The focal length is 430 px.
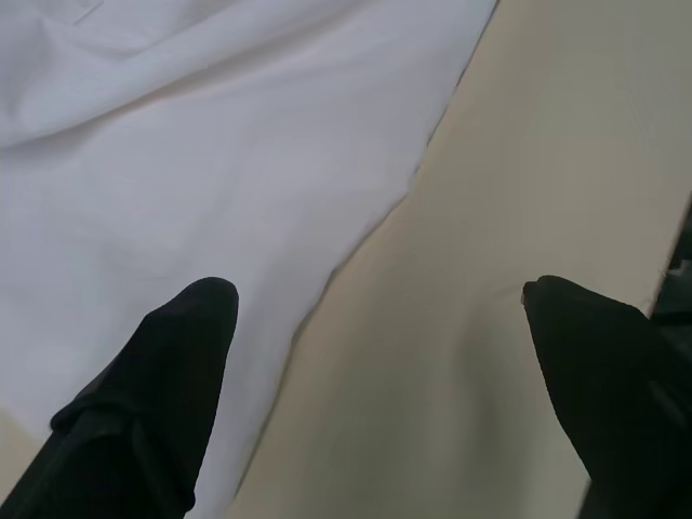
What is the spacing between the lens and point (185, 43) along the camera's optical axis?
185 millimetres

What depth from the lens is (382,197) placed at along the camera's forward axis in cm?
16.1

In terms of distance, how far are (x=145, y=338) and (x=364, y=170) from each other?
114 millimetres

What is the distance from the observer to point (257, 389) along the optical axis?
135 mm

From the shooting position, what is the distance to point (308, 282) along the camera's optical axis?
0.15m

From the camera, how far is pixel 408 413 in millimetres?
127

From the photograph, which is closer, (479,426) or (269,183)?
(479,426)

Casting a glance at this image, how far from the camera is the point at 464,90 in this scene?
0.563 ft

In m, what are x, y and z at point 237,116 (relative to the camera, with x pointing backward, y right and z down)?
(-0.174, -0.044, -0.060)

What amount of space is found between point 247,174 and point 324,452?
105mm

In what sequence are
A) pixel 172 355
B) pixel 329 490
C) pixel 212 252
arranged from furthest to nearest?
pixel 212 252 > pixel 329 490 > pixel 172 355

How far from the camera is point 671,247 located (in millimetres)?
140

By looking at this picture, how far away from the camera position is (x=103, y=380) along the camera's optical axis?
0.06m

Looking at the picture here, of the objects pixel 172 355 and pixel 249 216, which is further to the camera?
pixel 249 216

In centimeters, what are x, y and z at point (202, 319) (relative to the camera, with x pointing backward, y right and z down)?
(-7.8, -2.6, 1.0)

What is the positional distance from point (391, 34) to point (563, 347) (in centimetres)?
15.5

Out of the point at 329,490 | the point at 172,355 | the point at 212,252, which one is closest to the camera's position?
the point at 172,355

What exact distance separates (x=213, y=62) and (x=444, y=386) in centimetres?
16.0

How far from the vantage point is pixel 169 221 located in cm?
16.3

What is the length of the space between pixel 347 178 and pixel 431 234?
0.04 m

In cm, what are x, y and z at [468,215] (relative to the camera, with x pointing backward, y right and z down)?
(-15.3, 4.4, -1.7)

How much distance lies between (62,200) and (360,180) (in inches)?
4.68

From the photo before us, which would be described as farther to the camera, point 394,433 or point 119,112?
point 119,112
